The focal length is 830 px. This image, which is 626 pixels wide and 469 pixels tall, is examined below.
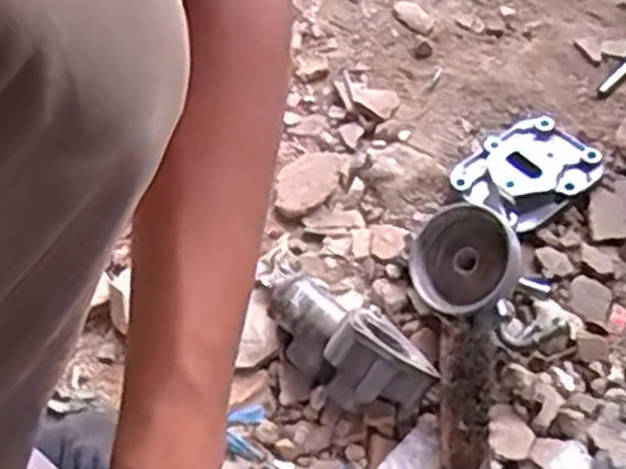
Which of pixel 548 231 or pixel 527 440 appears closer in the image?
pixel 527 440

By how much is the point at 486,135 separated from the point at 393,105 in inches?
3.36

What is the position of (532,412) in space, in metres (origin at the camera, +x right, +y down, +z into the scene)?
(0.148, 0.120, 0.558)

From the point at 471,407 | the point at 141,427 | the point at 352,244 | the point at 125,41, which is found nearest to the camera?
the point at 125,41

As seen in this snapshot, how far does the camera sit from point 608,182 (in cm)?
65.8

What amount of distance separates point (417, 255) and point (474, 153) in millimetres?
125

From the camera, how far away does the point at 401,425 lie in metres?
0.570

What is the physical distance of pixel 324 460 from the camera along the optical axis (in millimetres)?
560

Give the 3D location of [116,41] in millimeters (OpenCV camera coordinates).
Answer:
(-48, -48, 207)

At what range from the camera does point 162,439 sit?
1.084 ft

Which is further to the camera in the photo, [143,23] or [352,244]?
[352,244]

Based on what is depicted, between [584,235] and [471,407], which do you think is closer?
[471,407]

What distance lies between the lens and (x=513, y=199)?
623 millimetres

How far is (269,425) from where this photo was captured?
0.574 meters

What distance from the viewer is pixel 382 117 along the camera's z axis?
2.338 feet

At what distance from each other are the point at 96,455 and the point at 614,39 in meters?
0.559

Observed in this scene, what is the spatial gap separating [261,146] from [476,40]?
0.469 metres

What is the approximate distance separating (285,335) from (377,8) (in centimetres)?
35.2

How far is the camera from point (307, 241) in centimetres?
66.6

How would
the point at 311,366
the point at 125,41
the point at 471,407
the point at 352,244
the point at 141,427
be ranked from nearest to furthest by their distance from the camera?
1. the point at 125,41
2. the point at 141,427
3. the point at 471,407
4. the point at 311,366
5. the point at 352,244

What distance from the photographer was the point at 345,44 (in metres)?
0.767

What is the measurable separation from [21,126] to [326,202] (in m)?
0.482

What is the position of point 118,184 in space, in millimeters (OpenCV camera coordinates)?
(-55, -14, 240)
